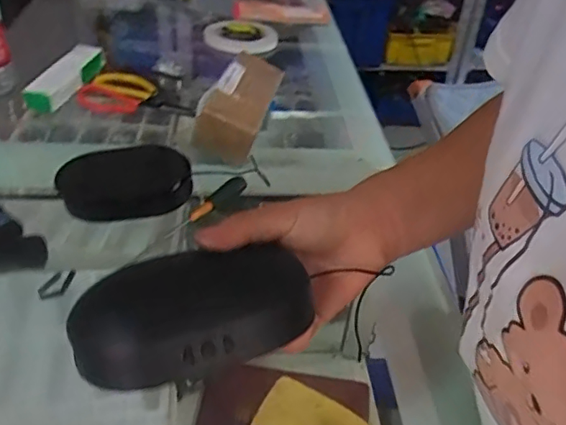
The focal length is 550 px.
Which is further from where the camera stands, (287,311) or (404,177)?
(404,177)

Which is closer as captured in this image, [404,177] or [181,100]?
[404,177]

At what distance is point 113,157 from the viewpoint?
51.6 cm

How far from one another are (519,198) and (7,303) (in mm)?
497

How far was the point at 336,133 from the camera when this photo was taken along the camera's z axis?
863mm

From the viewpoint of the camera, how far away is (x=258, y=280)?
0.27 m

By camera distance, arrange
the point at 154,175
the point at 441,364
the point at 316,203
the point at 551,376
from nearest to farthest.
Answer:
the point at 551,376 → the point at 316,203 → the point at 441,364 → the point at 154,175

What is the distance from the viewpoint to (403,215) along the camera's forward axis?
32.7cm

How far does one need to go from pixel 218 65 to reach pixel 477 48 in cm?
164.6

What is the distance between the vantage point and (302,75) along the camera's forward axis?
104.1 centimetres

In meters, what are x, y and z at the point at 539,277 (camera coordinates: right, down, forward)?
(0.112, 0.029, 0.240)

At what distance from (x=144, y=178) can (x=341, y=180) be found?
0.761 ft

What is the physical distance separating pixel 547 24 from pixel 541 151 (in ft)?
0.23

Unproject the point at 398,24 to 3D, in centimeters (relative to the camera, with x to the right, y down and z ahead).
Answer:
(45.0, -73.4, 214.4)

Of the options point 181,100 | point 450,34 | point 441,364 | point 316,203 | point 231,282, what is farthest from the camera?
point 450,34

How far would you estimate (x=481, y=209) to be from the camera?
11.26 inches

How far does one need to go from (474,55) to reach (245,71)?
195.7cm

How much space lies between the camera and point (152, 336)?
0.24 meters

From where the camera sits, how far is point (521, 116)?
0.27m

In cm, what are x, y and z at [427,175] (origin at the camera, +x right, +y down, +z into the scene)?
(9.0, -2.3, 34.3)

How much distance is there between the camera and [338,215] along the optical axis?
308 mm

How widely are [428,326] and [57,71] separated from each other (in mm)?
532

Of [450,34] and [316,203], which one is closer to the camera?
[316,203]
